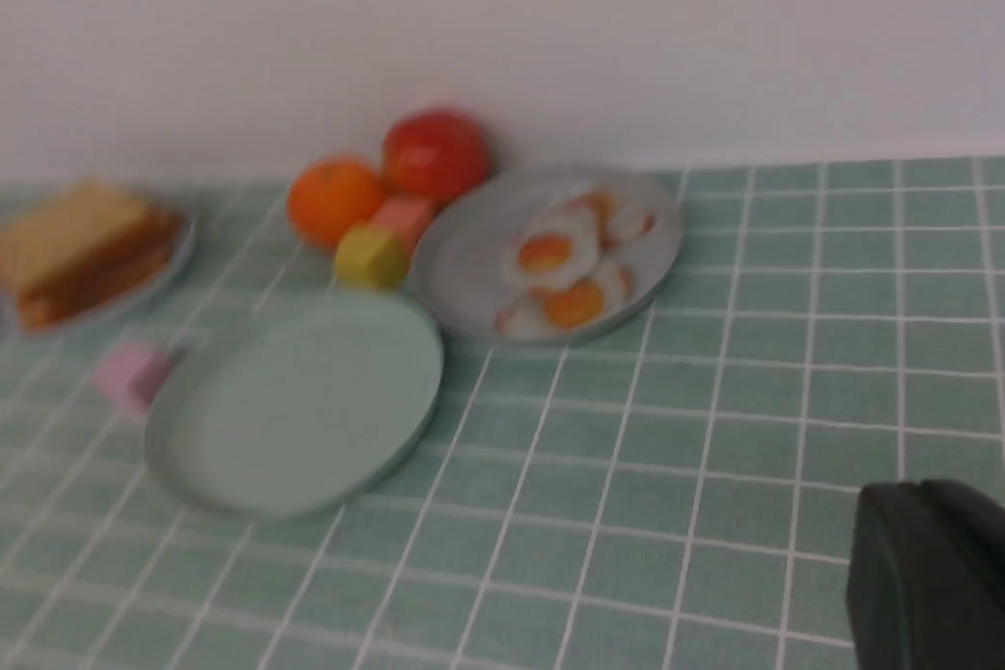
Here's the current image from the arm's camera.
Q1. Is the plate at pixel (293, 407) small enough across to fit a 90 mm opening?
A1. no

